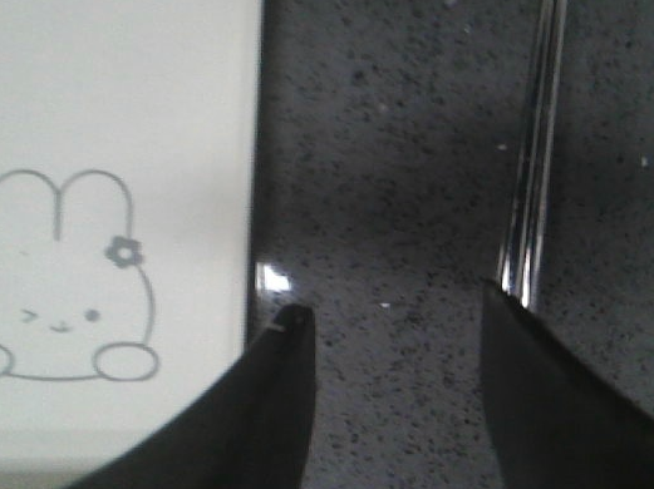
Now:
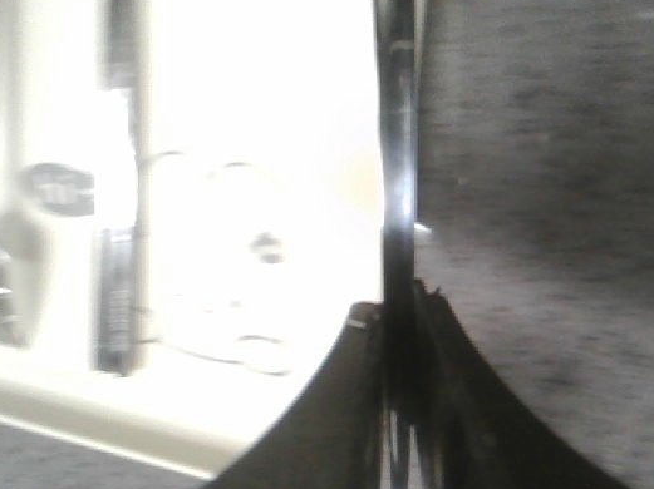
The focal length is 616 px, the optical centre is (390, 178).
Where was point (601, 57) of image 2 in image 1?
[408, 35]
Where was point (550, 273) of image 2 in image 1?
[398, 225]
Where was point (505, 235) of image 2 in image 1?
[355, 198]
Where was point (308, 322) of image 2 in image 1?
[181, 318]
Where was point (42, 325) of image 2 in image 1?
out of view
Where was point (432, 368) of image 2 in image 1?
on the gripper
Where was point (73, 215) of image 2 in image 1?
out of view
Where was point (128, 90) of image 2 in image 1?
out of view
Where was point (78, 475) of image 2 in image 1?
out of view
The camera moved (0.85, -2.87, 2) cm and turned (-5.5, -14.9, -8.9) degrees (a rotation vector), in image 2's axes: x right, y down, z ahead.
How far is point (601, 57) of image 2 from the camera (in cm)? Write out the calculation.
Same point in image 1: (408, 35)
Lens distortion: small
Corrected for the turn = (408, 35) rotated by (5.5, 14.9, 8.9) degrees = (605, -20)
Parallax in y = -20 − 57 = -77 px
Pixels from centre = -20 − 178 = -198 px
Depth = (focal length × move down − pixels from centre × move ahead) / parallax = (616 × (-2.87) − (-198) × 2) / (-77) = (-1767.92 − (-396)) / (-77) = -1371.92 / (-77) = 17.8 cm
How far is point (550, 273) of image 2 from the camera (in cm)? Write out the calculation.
Same point in image 1: (398, 225)
Lens distortion: small
Corrected for the turn = (398, 225) rotated by (5.5, 14.9, 8.9) degrees = (559, 180)
Parallax in y = 180 − 273 = -93 px
Pixels from centre = 180 − 178 = 2 px
Depth = (focal length × move down − pixels from centre × move ahead) / parallax = (616 × (-2.87) − 2 × 2) / (-93) = (-1767.92 − 4) / (-93) = -1771.92 / (-93) = 19.1 cm
